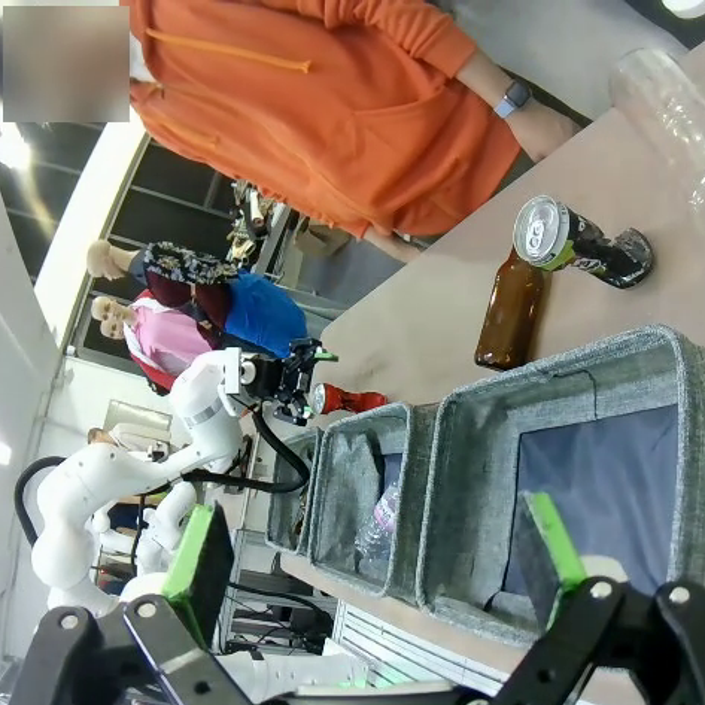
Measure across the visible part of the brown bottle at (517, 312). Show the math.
Actual size ~ 5.4 cm
Opposite edges: (489, 305), (536, 318)
Apparent size = sqrt((536 - 489)**2 + (318 - 305)**2) = 49 px
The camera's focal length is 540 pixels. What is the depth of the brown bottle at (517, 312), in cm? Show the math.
Depth = focal length * actual size / apparent size = 540 * 5.4 / 49 = 59.5 cm
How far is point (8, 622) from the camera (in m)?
4.242
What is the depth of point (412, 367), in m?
0.838
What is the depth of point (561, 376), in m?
0.441
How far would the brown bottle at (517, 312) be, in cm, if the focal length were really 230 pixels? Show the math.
Depth = focal length * actual size / apparent size = 230 * 5.4 / 49 = 25.3 cm
